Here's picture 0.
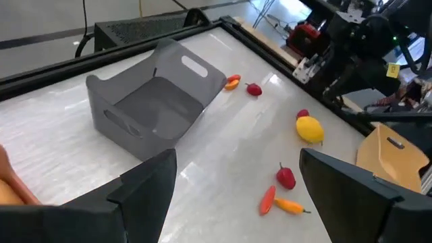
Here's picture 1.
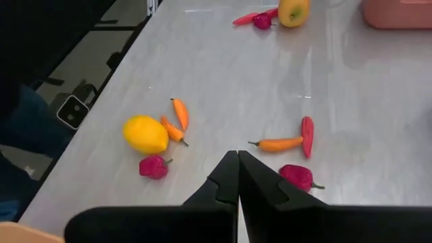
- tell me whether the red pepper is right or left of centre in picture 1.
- right
